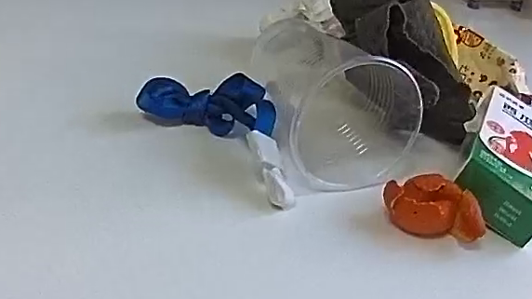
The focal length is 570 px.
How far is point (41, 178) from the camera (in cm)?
27.6
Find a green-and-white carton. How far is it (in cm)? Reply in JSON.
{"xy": [509, 173], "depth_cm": 24.5}
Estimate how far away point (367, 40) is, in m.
0.276
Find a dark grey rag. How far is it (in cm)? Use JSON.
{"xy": [400, 38], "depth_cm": 26.6}
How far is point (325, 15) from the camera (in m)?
0.354
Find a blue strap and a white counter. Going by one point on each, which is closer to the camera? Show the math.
Blue strap: at (200, 105), depth ≈ 30.5 cm
White counter: at (0, 234), depth ≈ 24.5 cm
Depths: 24.5 < 30.5
Answer: white counter
